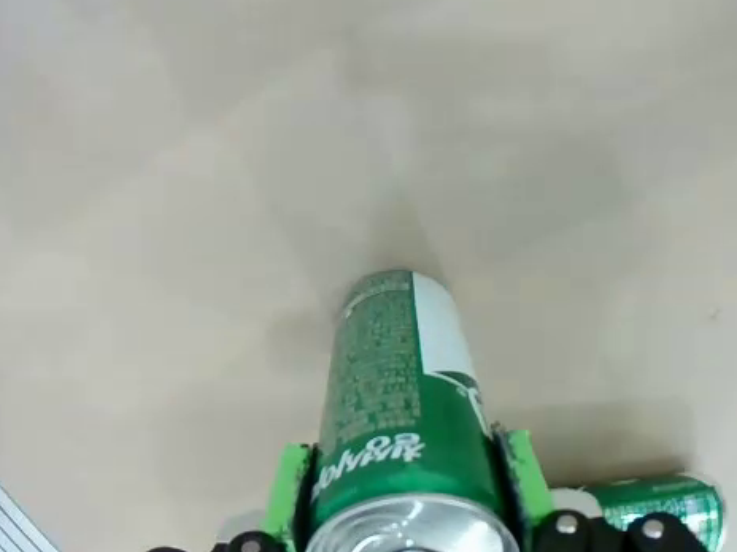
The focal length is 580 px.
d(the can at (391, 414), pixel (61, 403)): 8.8 in
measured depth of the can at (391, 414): 5.1 in
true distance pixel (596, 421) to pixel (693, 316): 2.8 in
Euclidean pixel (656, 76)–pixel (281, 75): 5.9 in
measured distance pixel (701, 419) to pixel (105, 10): 13.5 in
